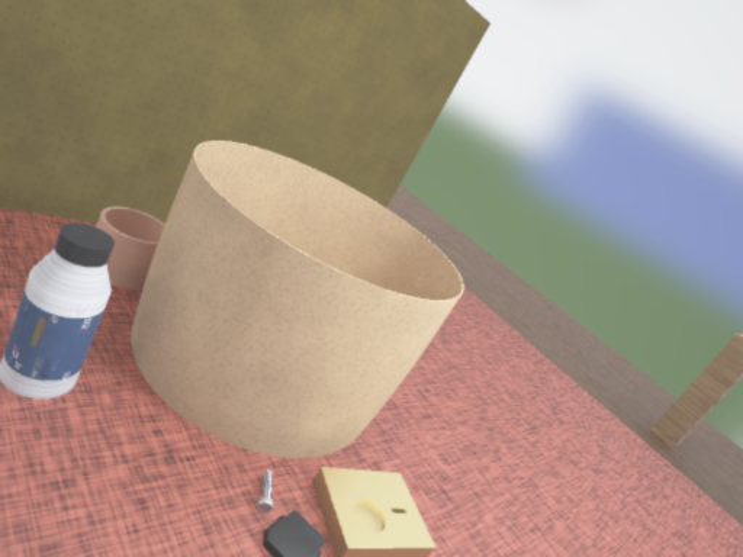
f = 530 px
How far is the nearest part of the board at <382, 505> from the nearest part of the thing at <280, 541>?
8 millimeters

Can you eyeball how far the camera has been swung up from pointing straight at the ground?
71 degrees

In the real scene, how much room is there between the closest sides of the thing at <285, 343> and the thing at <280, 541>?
51 millimeters

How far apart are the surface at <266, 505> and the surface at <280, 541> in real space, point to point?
27 millimeters

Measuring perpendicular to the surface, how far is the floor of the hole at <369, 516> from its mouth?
4 millimeters

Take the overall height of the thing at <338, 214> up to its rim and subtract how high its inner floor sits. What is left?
157 millimeters

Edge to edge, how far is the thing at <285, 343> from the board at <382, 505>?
20 millimeters

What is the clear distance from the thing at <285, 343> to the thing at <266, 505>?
22 millimeters

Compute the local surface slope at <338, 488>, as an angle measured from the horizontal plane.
0 degrees

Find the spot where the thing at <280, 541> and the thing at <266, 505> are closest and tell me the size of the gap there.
7 millimeters

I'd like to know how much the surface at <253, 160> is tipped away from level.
90 degrees

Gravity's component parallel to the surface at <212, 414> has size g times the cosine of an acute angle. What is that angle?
6 degrees

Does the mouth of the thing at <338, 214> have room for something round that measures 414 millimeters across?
No

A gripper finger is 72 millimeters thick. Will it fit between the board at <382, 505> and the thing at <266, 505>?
No

